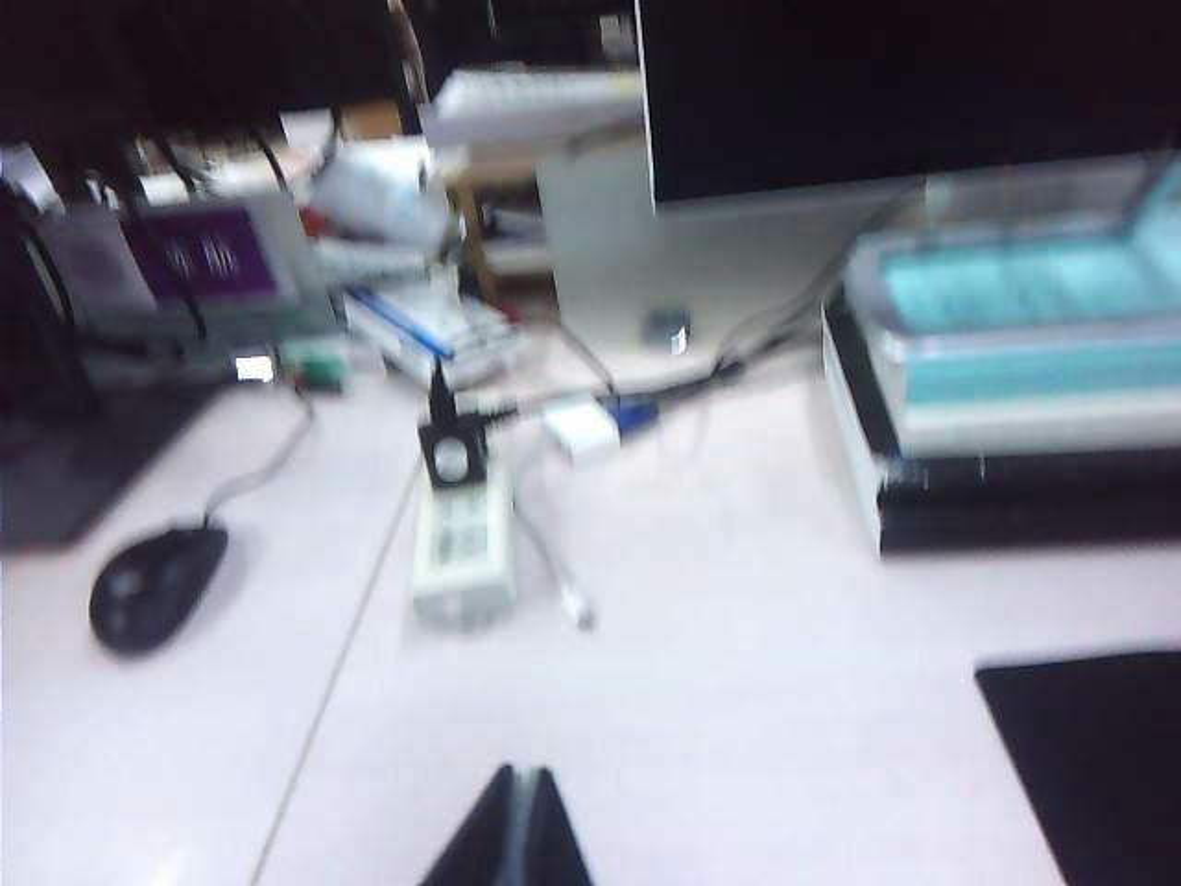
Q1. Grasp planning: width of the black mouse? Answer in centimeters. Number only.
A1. 5.8

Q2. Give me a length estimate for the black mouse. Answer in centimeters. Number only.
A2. 8.5

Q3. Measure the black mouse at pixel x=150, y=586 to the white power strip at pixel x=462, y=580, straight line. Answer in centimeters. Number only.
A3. 19.8

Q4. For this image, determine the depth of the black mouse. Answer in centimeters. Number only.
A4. 50.7

